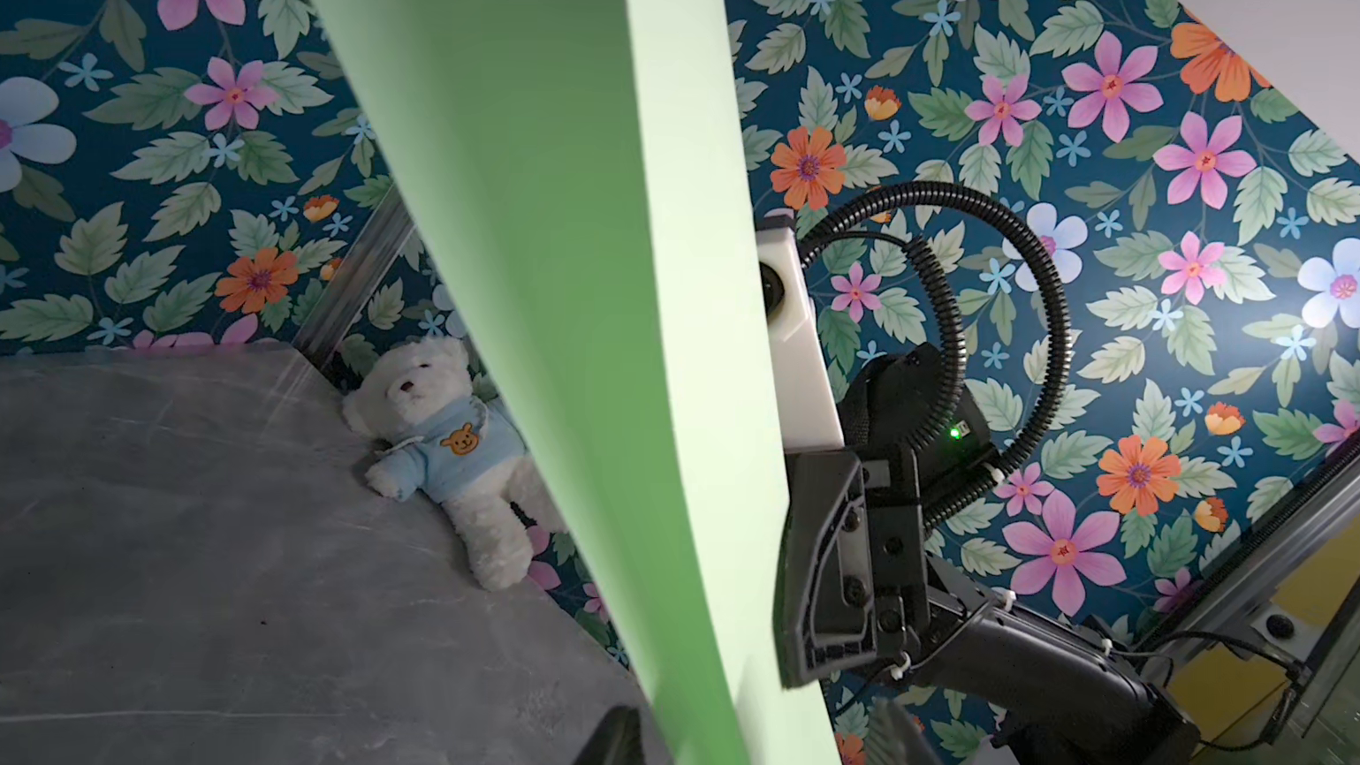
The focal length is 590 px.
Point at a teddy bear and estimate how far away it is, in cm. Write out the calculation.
Location: (459, 449)
Opposite edges: (379, 358), (523, 578)
Size in the image = √((523 - 379)² + (578 - 358)²) = 263 px
Real size ≈ 30.5 cm
Depth = focal length × real size / size in the image = 590 × 30.5 / 263 = 68.4 cm
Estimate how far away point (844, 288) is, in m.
0.706
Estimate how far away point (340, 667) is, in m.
0.507
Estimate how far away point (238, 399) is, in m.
0.631
